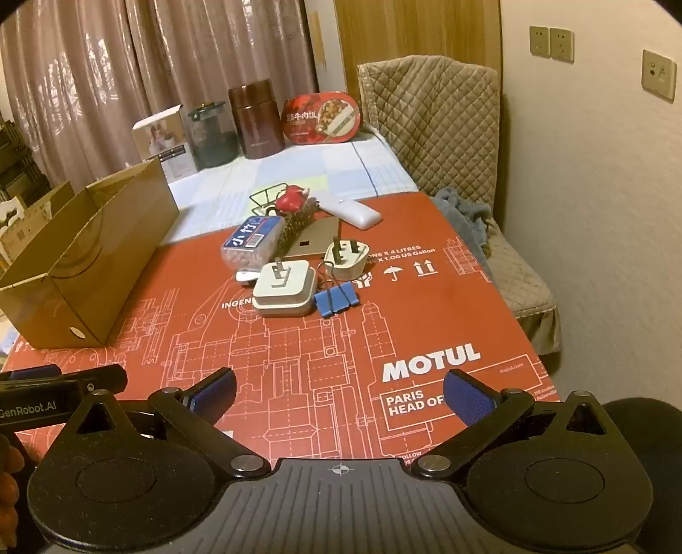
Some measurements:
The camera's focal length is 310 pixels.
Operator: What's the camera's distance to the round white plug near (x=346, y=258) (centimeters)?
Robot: ~35.7 cm.
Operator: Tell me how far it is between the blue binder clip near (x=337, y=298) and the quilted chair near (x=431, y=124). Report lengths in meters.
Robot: ~0.695 m.
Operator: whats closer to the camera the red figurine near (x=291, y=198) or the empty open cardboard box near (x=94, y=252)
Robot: The empty open cardboard box.
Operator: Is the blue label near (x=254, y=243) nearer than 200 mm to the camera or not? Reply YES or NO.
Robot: NO.
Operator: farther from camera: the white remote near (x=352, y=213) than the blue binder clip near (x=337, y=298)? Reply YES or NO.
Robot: YES.
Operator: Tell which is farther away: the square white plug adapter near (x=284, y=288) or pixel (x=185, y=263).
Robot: Pixel (x=185, y=263).
